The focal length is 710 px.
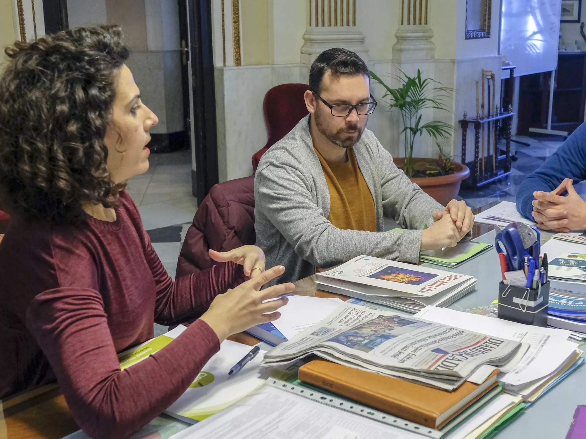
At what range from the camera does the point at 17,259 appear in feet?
3.85

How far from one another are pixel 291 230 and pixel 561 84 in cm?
720

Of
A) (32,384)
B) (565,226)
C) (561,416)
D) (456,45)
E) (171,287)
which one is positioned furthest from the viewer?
(456,45)

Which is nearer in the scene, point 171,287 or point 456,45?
point 171,287

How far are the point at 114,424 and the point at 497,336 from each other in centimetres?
70

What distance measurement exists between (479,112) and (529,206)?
3.41 meters

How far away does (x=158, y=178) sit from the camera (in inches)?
247

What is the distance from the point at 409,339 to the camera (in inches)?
46.9

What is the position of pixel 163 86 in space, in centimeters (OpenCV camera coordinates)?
(-128, -132, 712)

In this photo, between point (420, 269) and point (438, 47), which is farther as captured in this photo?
point (438, 47)

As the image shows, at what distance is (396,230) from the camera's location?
1.92 meters

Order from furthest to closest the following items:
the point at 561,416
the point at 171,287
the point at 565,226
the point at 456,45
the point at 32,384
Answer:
1. the point at 456,45
2. the point at 565,226
3. the point at 171,287
4. the point at 32,384
5. the point at 561,416

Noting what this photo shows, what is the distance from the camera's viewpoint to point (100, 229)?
4.14 feet

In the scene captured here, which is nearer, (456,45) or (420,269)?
(420,269)

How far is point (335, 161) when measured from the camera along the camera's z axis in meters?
2.24

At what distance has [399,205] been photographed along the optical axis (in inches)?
91.0

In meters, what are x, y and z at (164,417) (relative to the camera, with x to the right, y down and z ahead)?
(-0.20, 0.30, 1.10)

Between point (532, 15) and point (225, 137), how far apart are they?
3.80 metres

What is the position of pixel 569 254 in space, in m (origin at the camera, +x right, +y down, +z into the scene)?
(0.69, 0.09, 1.74)

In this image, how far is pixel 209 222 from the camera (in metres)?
2.03

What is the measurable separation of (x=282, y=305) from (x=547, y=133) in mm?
7348

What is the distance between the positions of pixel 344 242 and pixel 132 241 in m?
0.66

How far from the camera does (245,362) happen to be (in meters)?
1.24
